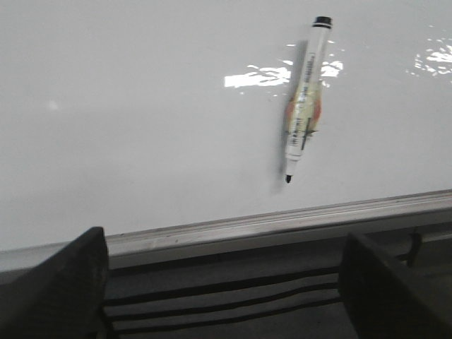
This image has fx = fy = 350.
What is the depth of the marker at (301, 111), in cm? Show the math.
Real span ≈ 13.8 cm
Edge pixels: (287, 182), (322, 16)
Apparent span = √((322 - 287)² + (182 - 16)²) = 170 px
Depth = focal length · real span / apparent span = 350 · 13.8 / 170 = 28.4 cm
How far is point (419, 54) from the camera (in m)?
0.306
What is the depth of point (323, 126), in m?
0.311
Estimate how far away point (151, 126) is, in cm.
30.5
